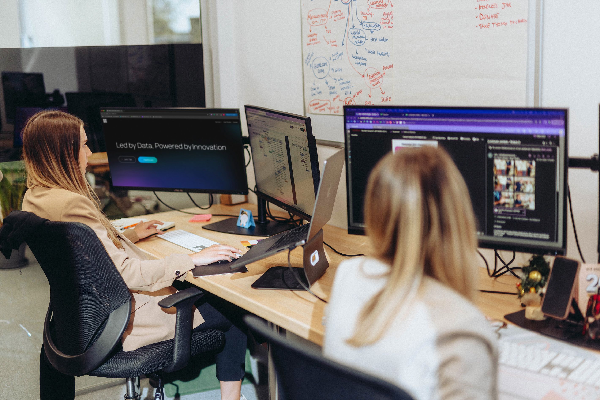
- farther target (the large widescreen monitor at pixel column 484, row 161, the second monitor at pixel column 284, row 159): The second monitor.
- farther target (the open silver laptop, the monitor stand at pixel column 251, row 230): The monitor stand.
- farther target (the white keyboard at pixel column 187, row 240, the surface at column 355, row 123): The white keyboard at pixel column 187, row 240.
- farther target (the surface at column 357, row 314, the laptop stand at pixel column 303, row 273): The laptop stand at pixel column 303, row 273.
